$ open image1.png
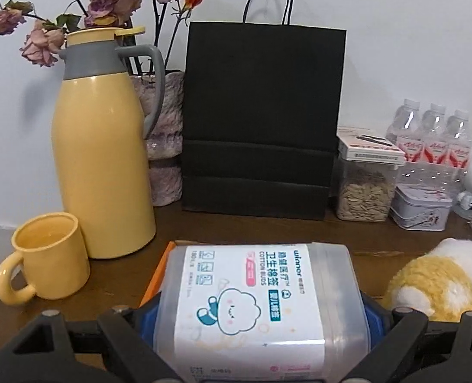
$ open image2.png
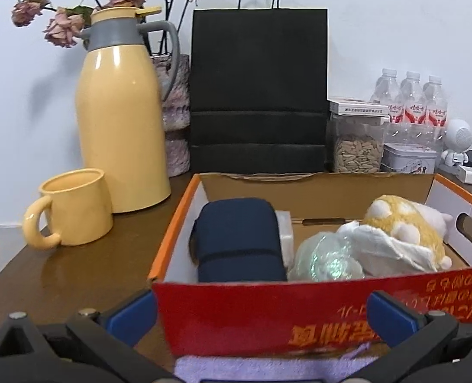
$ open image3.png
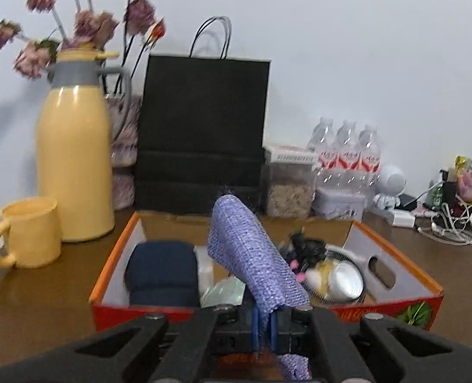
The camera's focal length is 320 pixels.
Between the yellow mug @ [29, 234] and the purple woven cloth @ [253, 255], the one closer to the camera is the purple woven cloth.
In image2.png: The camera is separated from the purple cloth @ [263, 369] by 7.5 in.
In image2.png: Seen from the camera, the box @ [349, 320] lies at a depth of 7.5 in.
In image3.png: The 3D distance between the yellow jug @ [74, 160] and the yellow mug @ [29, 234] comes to 5.4 in.
